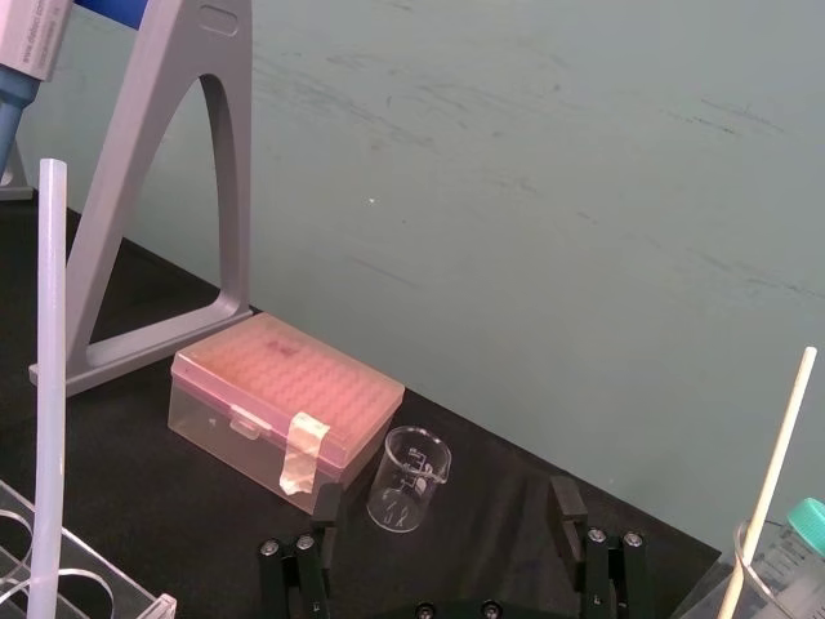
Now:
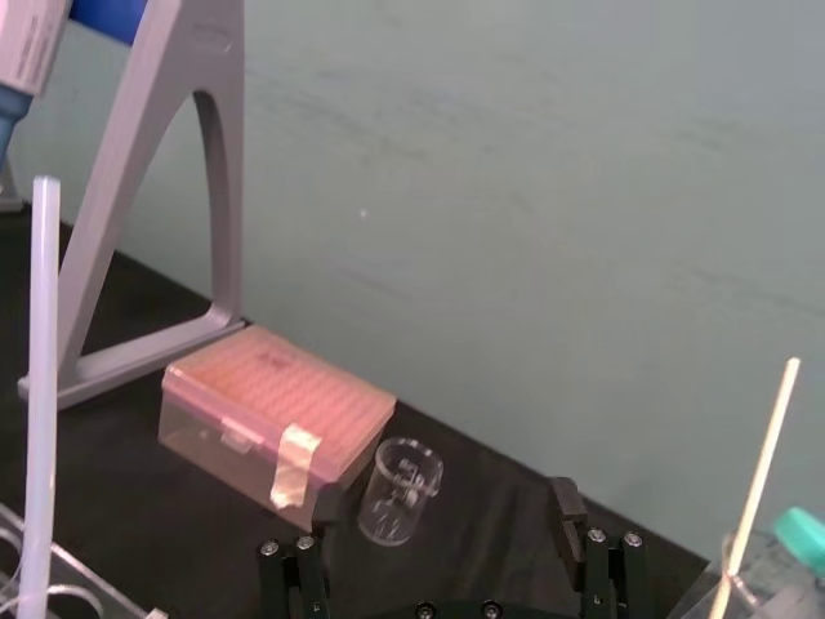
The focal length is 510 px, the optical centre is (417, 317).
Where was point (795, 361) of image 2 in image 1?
[812, 350]
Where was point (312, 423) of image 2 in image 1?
[321, 411]
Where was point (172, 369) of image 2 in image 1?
[181, 356]
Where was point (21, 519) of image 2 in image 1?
[31, 503]
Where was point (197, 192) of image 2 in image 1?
[206, 181]
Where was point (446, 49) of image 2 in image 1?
[456, 34]
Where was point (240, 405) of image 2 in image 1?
[249, 392]
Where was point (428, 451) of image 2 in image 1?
[437, 440]
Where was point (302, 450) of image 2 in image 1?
[311, 437]
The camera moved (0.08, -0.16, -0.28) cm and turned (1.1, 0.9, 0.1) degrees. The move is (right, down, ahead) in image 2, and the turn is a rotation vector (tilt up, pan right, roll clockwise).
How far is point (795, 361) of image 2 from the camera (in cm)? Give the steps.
Same point in image 1: (812, 350)
Lens distortion: small
Without the rotation = (812, 350) rotated by (-1.1, -0.9, -0.1) degrees = (800, 359)
Disparity in x = 800 - 795 = 5 px, too small to triangulate
Depth ≈ 26.1 cm
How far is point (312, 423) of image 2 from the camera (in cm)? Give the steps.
Same point in image 1: (321, 411)
Lens distortion: small
Without the rotation = (321, 411) rotated by (-1.1, -0.9, -0.1) degrees = (312, 422)
Disparity in y = 422 - 423 = -1 px, too small to triangulate
Depth ≈ 28.9 cm
